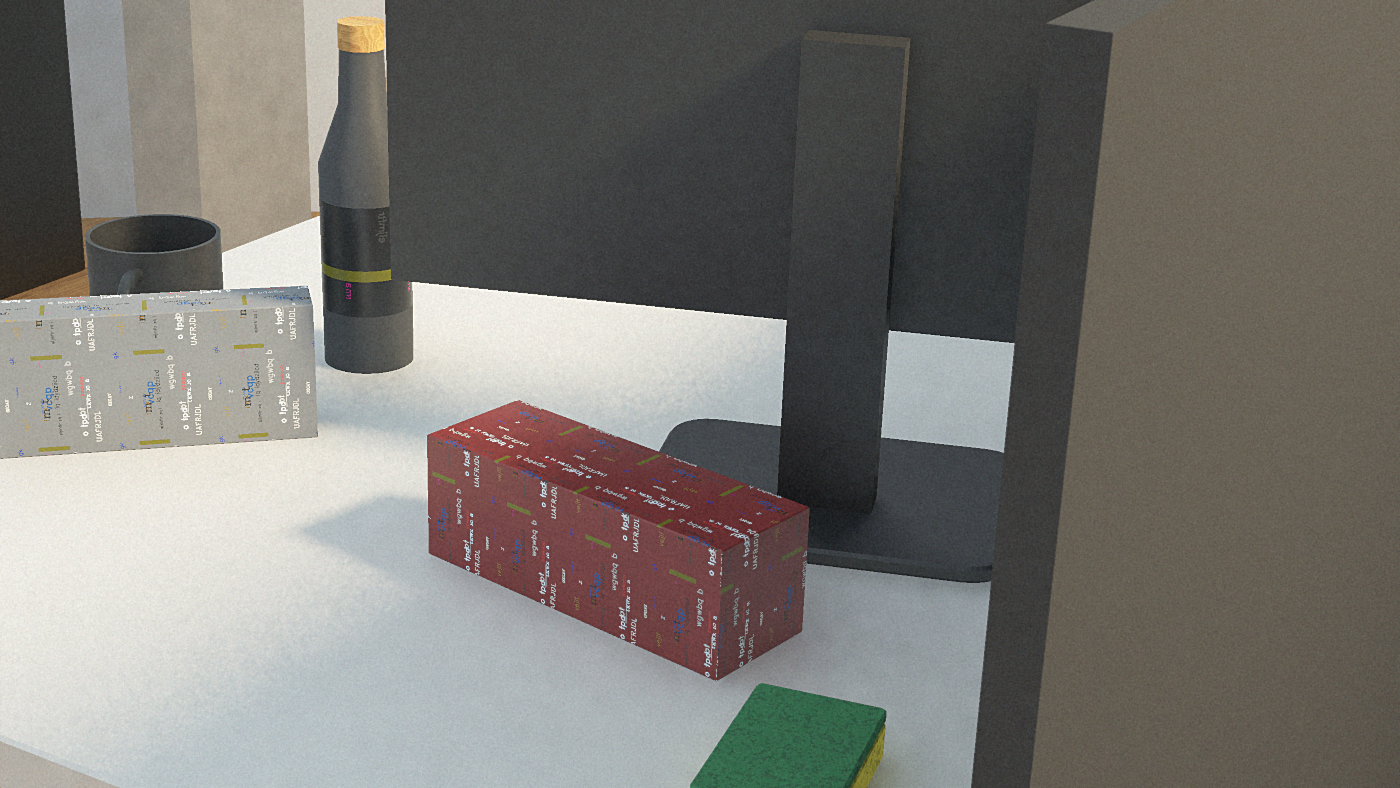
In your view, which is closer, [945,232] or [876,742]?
[876,742]

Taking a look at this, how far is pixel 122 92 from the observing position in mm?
4124

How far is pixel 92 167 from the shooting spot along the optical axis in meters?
4.17

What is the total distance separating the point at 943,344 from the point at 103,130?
3.03 meters

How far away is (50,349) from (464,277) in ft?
0.81

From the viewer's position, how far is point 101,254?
1.38 metres

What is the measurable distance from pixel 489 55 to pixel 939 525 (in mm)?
367

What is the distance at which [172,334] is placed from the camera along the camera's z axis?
4.062ft

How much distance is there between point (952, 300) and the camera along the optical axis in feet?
3.81

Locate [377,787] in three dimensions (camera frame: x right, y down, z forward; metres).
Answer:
(-0.144, 0.176, 0.928)

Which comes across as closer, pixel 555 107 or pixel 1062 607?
pixel 1062 607

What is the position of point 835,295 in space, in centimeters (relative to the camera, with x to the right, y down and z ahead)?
(7.5, -5.4, 114.5)

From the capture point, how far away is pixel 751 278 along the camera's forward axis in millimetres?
1179

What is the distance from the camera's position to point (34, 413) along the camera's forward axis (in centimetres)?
123.5

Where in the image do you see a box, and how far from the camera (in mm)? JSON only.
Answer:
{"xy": [619, 536], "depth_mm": 1041}

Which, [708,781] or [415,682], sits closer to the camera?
[708,781]

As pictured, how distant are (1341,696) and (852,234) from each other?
44.1cm

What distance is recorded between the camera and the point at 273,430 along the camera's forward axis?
1277mm
